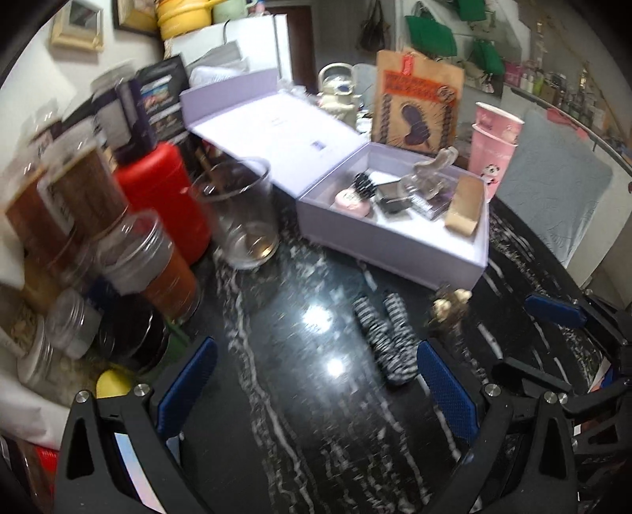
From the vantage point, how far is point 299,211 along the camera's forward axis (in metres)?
0.29

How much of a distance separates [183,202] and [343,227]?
0.622ft

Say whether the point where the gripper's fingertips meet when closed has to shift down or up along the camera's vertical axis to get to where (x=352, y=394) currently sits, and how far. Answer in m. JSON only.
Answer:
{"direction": "down", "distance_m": 0.075}

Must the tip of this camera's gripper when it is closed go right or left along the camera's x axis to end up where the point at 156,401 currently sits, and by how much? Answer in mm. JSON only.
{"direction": "left", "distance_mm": 52}

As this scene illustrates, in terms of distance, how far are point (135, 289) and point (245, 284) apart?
12.7cm

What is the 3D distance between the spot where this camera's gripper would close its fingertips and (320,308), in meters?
0.12

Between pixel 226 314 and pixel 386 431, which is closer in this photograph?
pixel 386 431

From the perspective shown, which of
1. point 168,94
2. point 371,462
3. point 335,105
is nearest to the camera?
point 371,462

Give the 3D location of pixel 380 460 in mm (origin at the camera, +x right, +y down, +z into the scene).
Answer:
(54, 158, 148)

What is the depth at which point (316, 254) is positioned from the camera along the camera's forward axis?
298 mm

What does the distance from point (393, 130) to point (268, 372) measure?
1.390 ft

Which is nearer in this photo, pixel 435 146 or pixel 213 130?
pixel 213 130

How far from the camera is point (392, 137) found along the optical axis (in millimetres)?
382

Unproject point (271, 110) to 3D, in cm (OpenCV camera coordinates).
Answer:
(-7.5, -27.0, 34.9)

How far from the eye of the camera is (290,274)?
0.28 metres

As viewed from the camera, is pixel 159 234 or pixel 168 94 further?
pixel 168 94

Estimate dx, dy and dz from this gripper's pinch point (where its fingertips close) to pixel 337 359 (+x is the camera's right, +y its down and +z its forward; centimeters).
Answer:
(2.1, 5.0, 8.2)

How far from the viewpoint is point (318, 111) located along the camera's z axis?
0.39 metres

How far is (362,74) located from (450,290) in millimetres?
952

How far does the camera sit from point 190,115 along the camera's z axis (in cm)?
27.8

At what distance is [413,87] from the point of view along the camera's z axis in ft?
0.99

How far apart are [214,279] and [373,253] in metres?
0.19

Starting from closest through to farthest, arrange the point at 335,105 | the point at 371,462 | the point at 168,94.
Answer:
the point at 371,462 < the point at 168,94 < the point at 335,105

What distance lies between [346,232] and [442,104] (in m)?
0.31

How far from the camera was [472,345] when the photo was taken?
0.20m

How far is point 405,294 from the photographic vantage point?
25.3cm

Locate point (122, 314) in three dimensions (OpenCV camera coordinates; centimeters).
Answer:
(-16.9, 4.1, 16.0)
